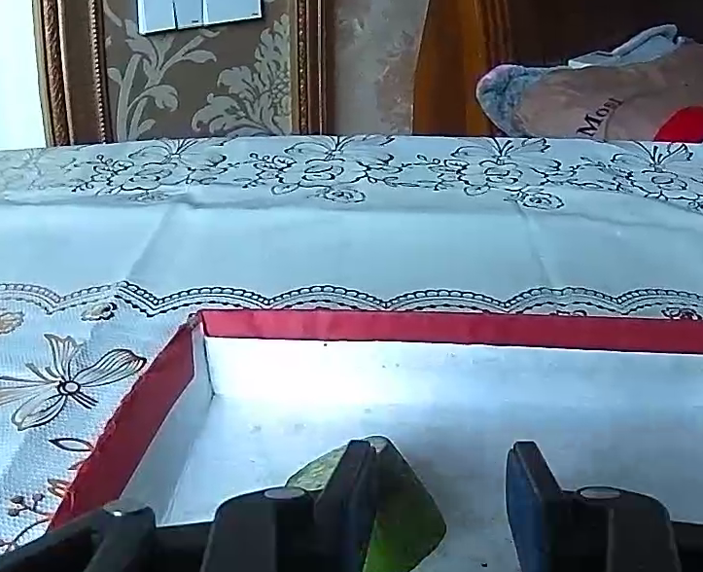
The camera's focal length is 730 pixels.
Distance of the spot at 148,172 from camera < 20 centimeters?
[A] No
[B] Yes
[A]
How far does the spot at 17,83 lie from the point of view of this shot?
[A] 37.4 centimeters
[B] 75.1 centimeters
[B]
Compare the depth of the spot at 182,1 and the spot at 63,395; which is closer to the camera?
[A] the spot at 63,395
[B] the spot at 182,1
[A]
How much further from the lens than the spot at 305,432 is the spot at 612,39?
[A] 60.3 centimeters
[B] 409.3 centimeters
[C] 114.2 centimeters
[D] 216.2 centimeters
[C]
i need the depth for the spot at 427,250
[A] 10.3 centimeters
[B] 37.3 centimeters
[C] 19.6 centimeters
[B]
Checking: how far is the spot at 427,250 from the spot at 17,83?
[A] 39.7 centimeters
[B] 141.8 centimeters
[C] 92.8 centimeters
[D] 60.7 centimeters
[D]
